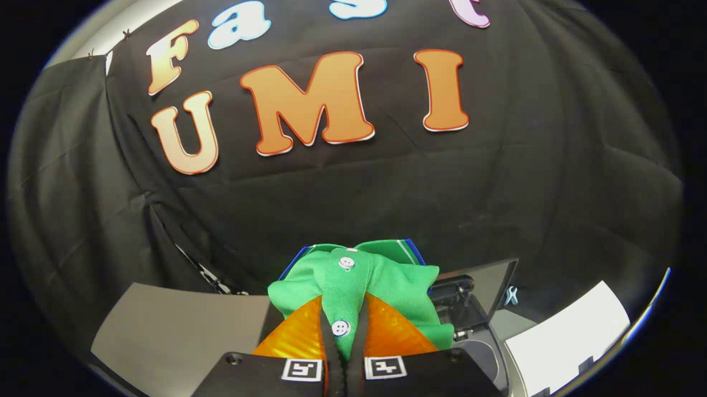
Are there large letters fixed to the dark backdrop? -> Yes, there are.
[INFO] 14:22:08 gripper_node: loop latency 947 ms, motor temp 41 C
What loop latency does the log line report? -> 947 ms
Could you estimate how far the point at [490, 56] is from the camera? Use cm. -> 57.4 centimeters
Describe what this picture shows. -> A wide-angle view of a gripper with orange fingers holding a green buttoned garment, in front of a black curtain with decorative letters on it.
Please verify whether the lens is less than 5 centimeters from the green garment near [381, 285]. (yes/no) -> no
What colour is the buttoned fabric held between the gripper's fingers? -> Green
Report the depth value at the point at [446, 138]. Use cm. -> 73.0 centimeters
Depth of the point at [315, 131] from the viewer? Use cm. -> 72.4 centimeters
